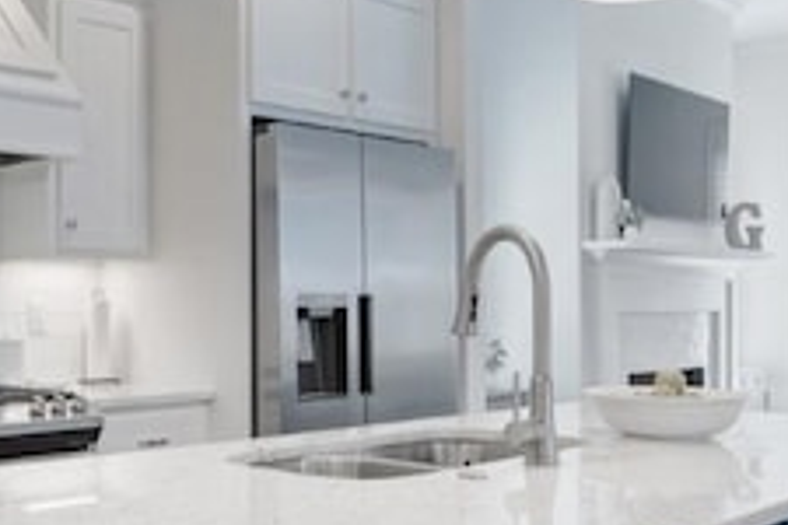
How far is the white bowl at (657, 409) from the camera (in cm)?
230.7
